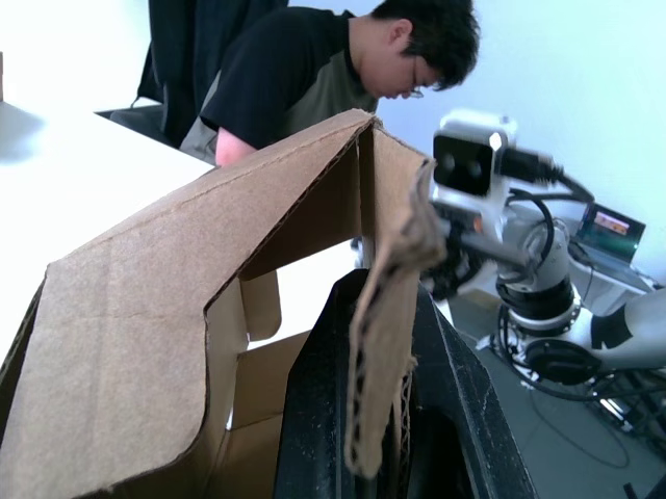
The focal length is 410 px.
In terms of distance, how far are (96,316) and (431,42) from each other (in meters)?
0.957

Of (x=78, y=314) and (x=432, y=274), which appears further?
(x=432, y=274)

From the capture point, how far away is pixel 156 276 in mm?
61

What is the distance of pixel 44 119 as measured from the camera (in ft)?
1.966

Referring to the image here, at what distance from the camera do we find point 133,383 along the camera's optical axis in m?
0.055

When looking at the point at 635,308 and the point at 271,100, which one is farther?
the point at 271,100

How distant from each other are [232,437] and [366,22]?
983mm

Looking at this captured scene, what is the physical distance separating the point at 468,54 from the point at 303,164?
958 mm

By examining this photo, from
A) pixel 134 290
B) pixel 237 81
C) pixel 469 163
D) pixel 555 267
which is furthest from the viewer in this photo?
pixel 237 81

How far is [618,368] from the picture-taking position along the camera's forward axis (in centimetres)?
38.5

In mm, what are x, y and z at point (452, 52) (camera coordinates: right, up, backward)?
(253, 414, -874)

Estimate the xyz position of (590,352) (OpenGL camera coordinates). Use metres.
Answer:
(0.243, -0.100, -0.387)

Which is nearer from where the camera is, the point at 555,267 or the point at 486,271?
the point at 486,271

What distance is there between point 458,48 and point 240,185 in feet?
3.105

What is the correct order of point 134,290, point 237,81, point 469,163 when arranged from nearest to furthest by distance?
point 134,290 < point 469,163 < point 237,81

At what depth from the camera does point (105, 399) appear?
5.5 cm

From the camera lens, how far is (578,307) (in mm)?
388

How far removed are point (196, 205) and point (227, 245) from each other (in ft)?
0.034

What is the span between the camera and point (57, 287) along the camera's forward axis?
0.213 feet

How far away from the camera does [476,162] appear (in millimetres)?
240

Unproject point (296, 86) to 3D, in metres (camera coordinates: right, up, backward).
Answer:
(-0.080, 0.345, -0.889)

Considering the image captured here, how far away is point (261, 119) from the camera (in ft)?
2.819
